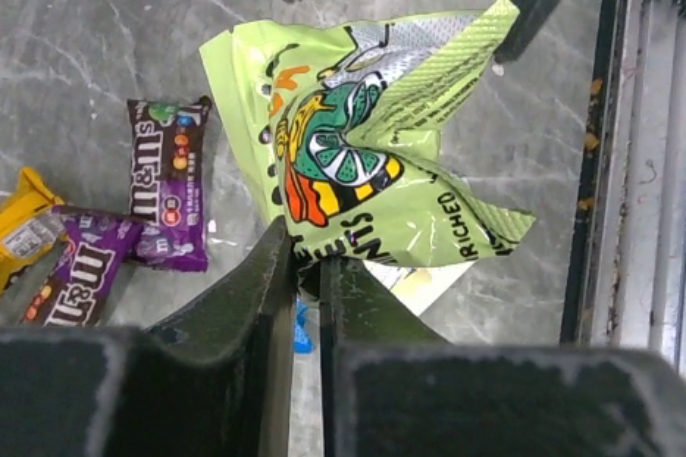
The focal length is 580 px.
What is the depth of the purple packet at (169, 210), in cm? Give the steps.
True span ≈ 11.2 cm
Edge pixels: (169, 105), (169, 268)
Apparent span = 268 - 105 = 163 px
Distance = focal length · true span / apparent span = 580 · 11.2 / 163 = 39.9 cm
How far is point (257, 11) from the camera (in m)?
0.444
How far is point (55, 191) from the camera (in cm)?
40.8
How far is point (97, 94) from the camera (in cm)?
42.6
